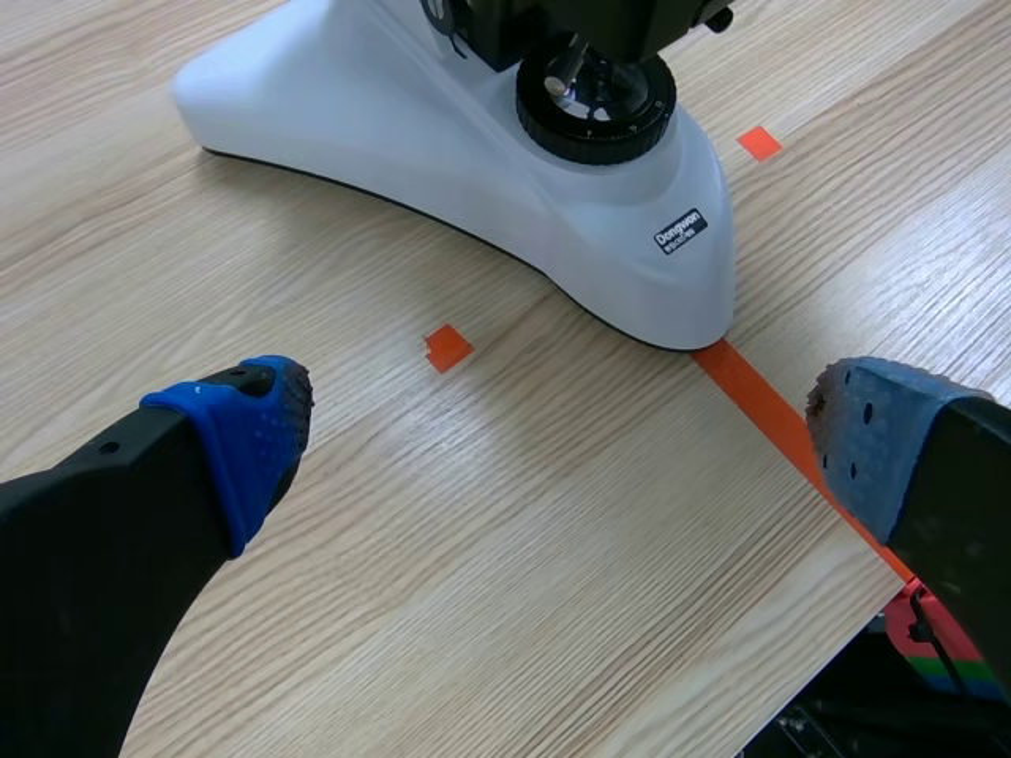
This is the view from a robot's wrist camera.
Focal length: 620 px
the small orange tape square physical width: 0.02 m.
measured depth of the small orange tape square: 0.29 m.
